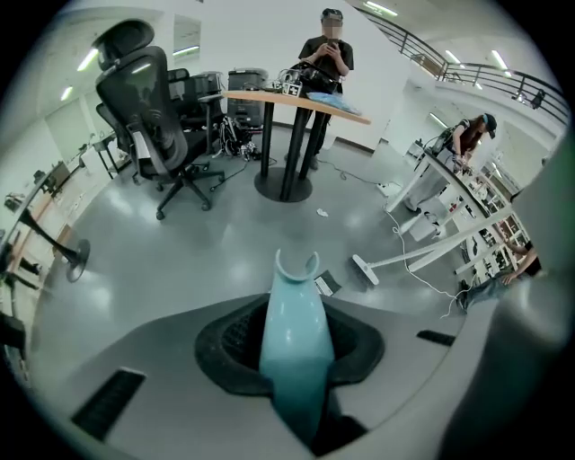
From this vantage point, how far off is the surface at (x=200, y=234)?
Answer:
Approximately 867 millimetres.
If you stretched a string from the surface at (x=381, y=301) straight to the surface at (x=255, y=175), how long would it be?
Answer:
That's roughly 1563 millimetres.
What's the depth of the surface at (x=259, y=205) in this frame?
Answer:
Its depth is about 1109 millimetres.
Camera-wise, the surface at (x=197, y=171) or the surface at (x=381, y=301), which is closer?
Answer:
The surface at (x=381, y=301).
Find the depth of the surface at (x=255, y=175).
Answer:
I'd estimate 1349 millimetres.
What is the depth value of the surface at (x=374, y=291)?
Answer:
I'd say 806 millimetres.
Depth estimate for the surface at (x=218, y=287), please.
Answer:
I'd estimate 694 millimetres.
